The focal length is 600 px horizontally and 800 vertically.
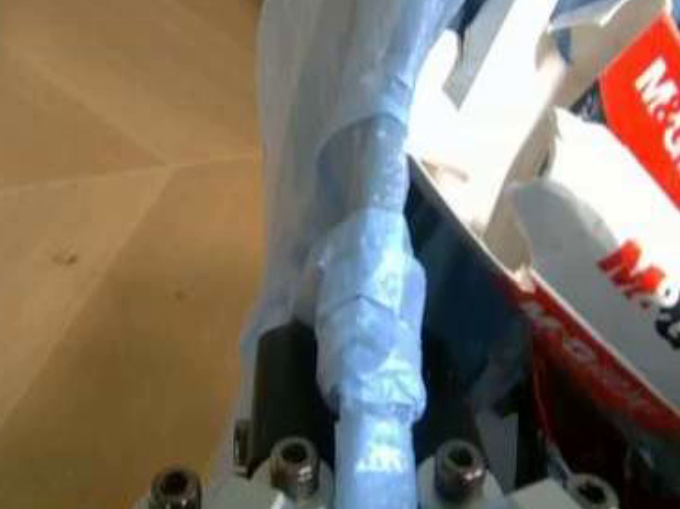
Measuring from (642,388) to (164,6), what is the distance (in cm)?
61.3

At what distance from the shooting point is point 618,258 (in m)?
0.092

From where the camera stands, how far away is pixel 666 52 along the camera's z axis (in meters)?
0.114

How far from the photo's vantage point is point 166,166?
538 mm

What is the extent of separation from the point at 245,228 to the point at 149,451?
177 millimetres

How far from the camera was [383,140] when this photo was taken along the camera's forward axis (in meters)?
0.098

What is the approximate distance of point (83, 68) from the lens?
0.560m

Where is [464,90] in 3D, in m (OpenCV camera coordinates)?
(0.022, -0.022, 0.111)

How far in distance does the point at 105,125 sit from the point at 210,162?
9.9cm

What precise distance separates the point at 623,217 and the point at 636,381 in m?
0.029

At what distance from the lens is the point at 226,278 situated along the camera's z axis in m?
0.504

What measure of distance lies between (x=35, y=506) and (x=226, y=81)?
1.167 ft

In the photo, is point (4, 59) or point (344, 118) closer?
point (344, 118)

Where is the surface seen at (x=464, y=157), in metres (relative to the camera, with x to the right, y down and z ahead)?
(0.022, -0.013, 0.108)

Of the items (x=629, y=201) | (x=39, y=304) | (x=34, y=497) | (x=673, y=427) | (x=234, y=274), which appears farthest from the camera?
(x=234, y=274)

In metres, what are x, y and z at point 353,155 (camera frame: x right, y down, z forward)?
(0.002, -0.012, 0.101)

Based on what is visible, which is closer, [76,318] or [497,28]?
[497,28]

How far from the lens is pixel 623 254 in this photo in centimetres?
9.1

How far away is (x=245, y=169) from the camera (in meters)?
0.562

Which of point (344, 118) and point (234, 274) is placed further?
point (234, 274)

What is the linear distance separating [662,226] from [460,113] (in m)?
0.036

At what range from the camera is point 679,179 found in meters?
0.120

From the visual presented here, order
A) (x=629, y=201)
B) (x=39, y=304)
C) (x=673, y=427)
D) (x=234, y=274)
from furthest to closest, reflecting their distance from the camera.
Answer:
(x=234, y=274) > (x=39, y=304) > (x=673, y=427) > (x=629, y=201)
